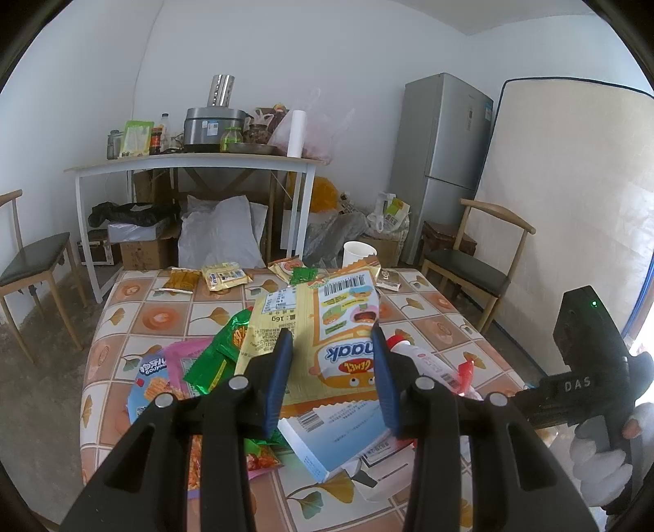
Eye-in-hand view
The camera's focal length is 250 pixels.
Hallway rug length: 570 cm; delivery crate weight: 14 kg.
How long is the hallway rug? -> The hallway rug is 570 cm long.
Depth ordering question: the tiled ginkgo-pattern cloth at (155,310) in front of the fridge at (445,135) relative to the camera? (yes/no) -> Yes
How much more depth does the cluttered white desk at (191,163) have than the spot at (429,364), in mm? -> 487
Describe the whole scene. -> A gripper reaches over a table with a patterned cloth, covered in colourful snack packets and other packages. Behind it are a white desk loaded with kitchen items, bags and boxes on the floor, a grey fridge and two wooden chairs. A pale panel with a dark blue edge stands on the right.
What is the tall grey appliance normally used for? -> Keeping food cold.
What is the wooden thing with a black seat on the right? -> It is a chair with a curved wooden backrest.
